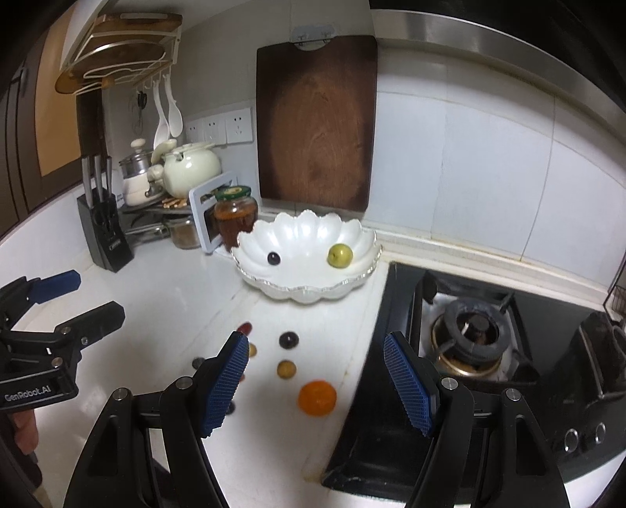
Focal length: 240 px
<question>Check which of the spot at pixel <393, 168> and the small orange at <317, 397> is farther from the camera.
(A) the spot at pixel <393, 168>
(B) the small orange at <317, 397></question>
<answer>(A)</answer>
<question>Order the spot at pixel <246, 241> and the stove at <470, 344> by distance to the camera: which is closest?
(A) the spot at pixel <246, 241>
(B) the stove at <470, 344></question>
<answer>(B)</answer>
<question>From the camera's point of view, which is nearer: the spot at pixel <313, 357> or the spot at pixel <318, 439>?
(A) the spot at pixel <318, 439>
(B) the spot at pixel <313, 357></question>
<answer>(A)</answer>
